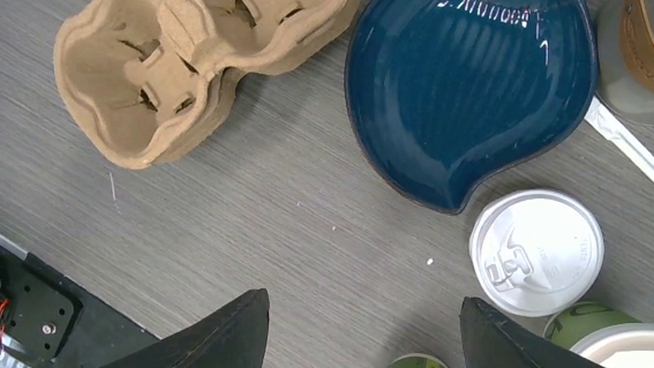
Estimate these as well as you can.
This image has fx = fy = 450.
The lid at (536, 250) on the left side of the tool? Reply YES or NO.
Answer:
NO
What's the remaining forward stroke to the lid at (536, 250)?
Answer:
0.118 metres
